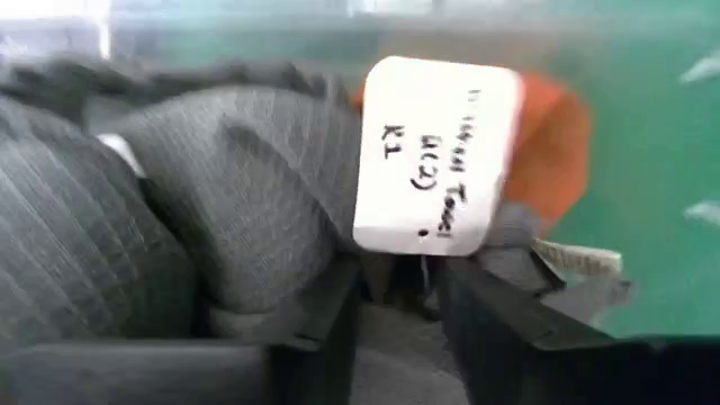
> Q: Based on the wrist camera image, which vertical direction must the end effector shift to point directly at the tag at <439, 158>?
Up
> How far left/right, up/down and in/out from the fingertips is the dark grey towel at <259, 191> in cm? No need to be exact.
Left: 4 centimetres, up: 3 centimetres and back: 1 centimetre
